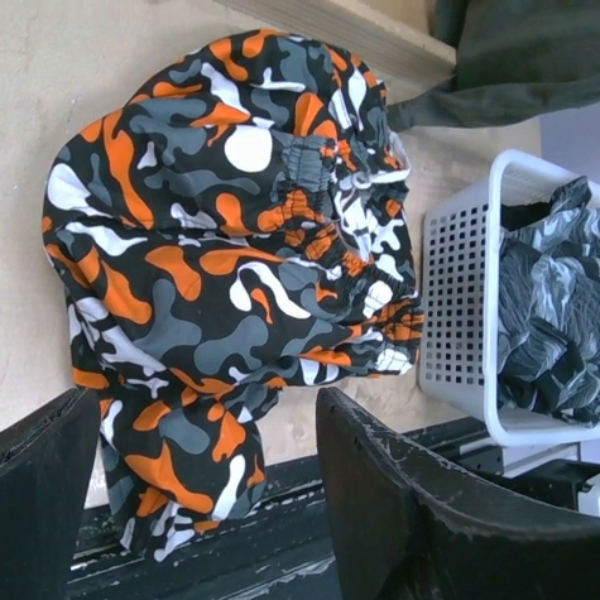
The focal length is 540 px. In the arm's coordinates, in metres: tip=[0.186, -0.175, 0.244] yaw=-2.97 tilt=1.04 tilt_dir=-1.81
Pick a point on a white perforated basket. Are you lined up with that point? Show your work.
White perforated basket: pixel (459, 346)
Spot straight below the gripper: (10, 371)
Gap right in the picture ≈ 0.376 m
Gap up in the picture ≈ 0.017 m
Picture right, in the arm's axes = (cos(yaw), sin(yaw)) = (cos(-2.97), sin(-2.97)) = (-0.985, -0.171)
Picture up, in the arm's axes = (-sin(yaw), cos(yaw)) = (0.171, -0.985)
Move = gap right × picture right + gap up × picture up = 0.376 × (-0.985, -0.171) + 0.017 × (0.171, -0.985) = (-0.367, -0.081) m
Goal = tip + move = (0.186, -0.175) + (-0.367, -0.081) = (-0.181, -0.256) m
Length of the move = √((-0.367)² + (-0.081)²) = 0.376 m
Lined up (within 0.02 m)? 0.376 ≥ 0.02, so no
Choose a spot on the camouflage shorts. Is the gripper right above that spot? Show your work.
Camouflage shorts: pixel (228, 243)
Spot straight below the gripper: (10, 371)
Gap right in the picture ≈ 0.110 m
Gap up in the picture ≈ 0.080 m
Picture right, in the arm's axes = (cos(yaw), sin(yaw)) = (cos(-2.97), sin(-2.97)) = (-0.985, -0.171)
Picture up, in the arm's axes = (-sin(yaw), cos(yaw)) = (0.171, -0.985)
Move = gap right × picture right + gap up × picture up = 0.110 × (-0.985, -0.171) + 0.080 × (0.171, -0.985) = (-0.095, -0.098) m
Goal = tip + move = (0.186, -0.175) + (-0.095, -0.098) = (0.091, -0.273) m
Length of the move = √((-0.095)² + (-0.098)²) = 0.136 m
Lined up (within 0.02 m)? 0.136 ≥ 0.02, so no
